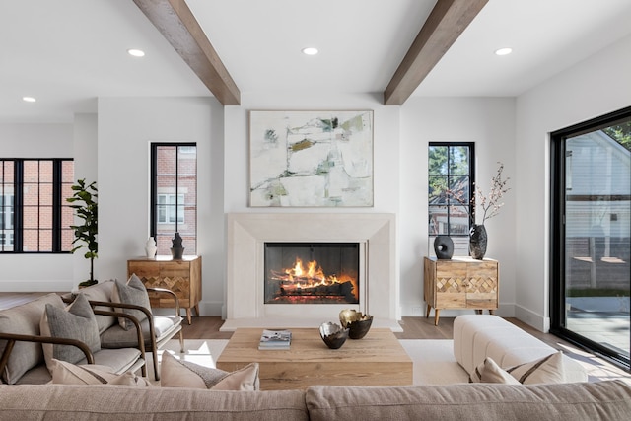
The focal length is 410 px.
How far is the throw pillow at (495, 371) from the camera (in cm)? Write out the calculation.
Opposite edges: (486, 357), (519, 384)
True size ~ 13.4 cm
Size in the image = sqrt((519 - 486)**2 + (384 - 357)**2) = 43 px
Distance = focal length * true size / size in the image = 410 * 13.4 / 43 = 127.8 cm
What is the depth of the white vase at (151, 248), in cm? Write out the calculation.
Opposite edges: (151, 236), (151, 259)
True size ~ 26.1 cm
Size in the image = 259 - 236 = 23 px
Distance = focal length * true size / size in the image = 410 * 26.1 / 23 = 465.3 cm
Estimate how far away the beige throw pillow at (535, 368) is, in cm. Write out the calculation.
Opposite edges: (506, 370), (563, 365)
True size ~ 19.8 cm
Size in the image = sqrt((563 - 506)**2 + (370 - 365)**2) = 57 px
Distance = focal length * true size / size in the image = 410 * 19.8 / 57 = 142.4 cm
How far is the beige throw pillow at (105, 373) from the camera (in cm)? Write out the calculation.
Opposite edges: (50, 370), (150, 383)
True size ~ 30.5 cm
Size in the image = sqrt((150 - 50)**2 + (383 - 370)**2) = 101 px
Distance = focal length * true size / size in the image = 410 * 30.5 / 101 = 123.8 cm
